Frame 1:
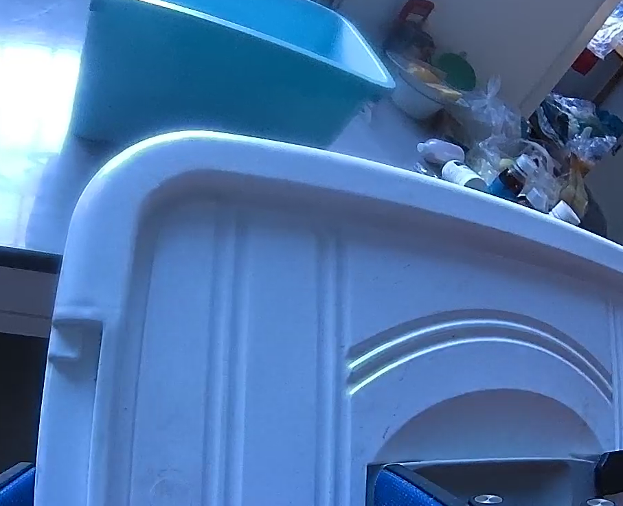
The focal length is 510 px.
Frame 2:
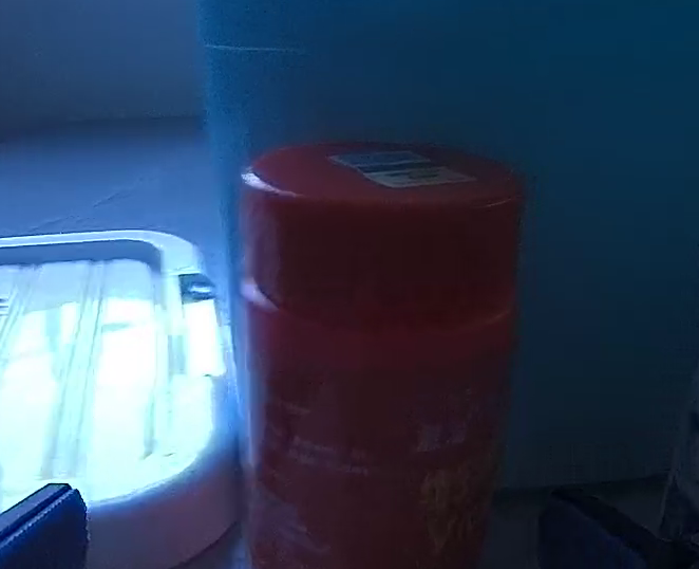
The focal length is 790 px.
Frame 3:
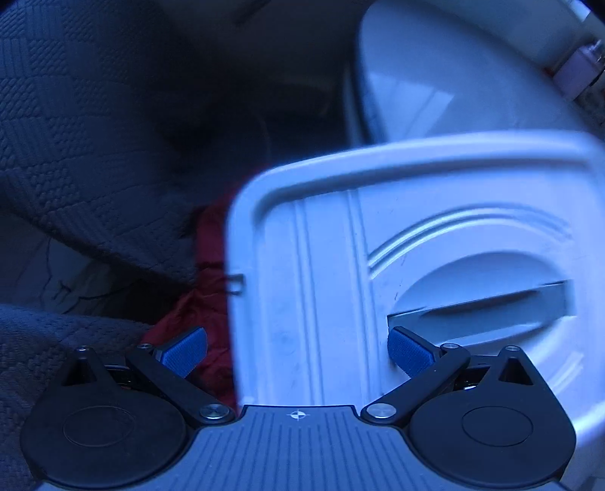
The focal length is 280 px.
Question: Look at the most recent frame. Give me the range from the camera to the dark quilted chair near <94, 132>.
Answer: ~0.264 metres

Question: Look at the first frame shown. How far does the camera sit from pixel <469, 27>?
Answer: ~1.211 metres

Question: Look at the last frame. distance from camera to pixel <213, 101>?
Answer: ~0.489 metres

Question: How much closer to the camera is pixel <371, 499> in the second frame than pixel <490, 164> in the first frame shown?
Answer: 0.792 metres

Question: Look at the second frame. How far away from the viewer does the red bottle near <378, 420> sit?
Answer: ~0.128 metres

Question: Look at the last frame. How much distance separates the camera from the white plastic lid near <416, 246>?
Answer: ~0.132 metres

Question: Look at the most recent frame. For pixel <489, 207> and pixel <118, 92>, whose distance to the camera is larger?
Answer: Pixel <118, 92>

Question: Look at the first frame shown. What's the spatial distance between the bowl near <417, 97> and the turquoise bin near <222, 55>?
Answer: ~0.620 metres

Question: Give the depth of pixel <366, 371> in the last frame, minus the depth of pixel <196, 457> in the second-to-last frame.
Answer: -0.084 metres

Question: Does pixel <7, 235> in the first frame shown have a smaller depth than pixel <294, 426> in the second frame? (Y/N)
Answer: N

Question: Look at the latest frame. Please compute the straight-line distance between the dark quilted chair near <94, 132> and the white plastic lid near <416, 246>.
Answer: ~0.384 metres

